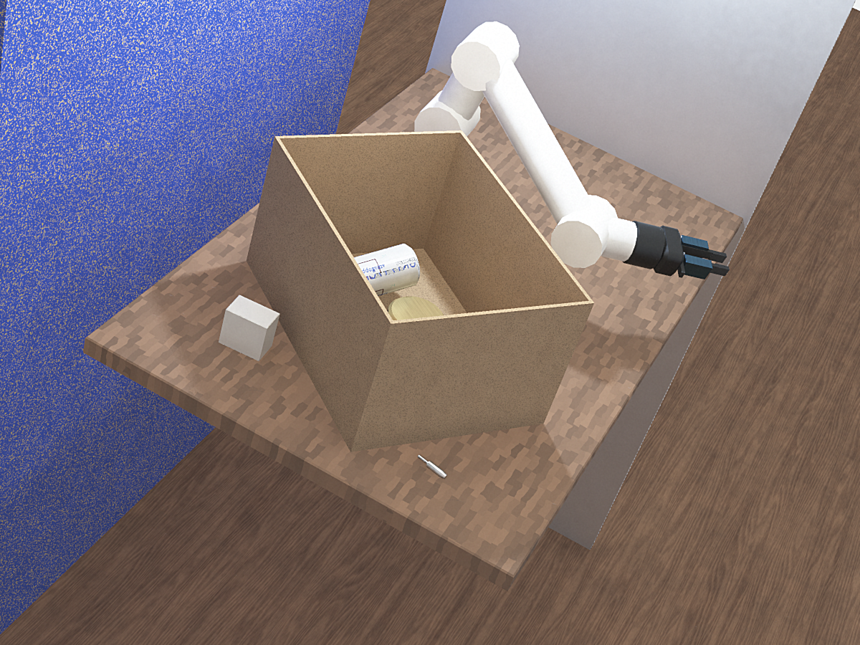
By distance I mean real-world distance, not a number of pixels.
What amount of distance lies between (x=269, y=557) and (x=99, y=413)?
545 mm

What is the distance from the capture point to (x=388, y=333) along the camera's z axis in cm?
177.3

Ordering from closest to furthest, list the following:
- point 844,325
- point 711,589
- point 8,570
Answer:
1. point 8,570
2. point 711,589
3. point 844,325

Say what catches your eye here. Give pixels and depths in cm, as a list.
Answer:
- plug [433,468]: 190.1 cm

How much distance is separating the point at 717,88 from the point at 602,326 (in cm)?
54.5

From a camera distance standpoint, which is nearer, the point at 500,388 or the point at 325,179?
the point at 500,388

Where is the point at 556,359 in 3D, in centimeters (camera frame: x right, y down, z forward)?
(16.9, 4.9, 195.4)

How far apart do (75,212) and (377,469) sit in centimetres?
60.5

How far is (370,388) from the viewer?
182.8cm

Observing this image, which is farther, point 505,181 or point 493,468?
point 505,181

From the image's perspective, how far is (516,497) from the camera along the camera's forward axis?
1910 mm

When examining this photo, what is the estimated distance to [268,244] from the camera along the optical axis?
6.799ft

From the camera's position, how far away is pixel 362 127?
252.7 cm

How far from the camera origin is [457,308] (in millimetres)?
2190

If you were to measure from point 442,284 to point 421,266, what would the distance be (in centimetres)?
4.6

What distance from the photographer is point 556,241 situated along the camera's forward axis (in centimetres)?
212.5

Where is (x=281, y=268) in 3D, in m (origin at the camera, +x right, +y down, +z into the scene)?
(-0.208, -0.076, 2.040)

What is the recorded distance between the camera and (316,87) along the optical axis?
273.2 centimetres
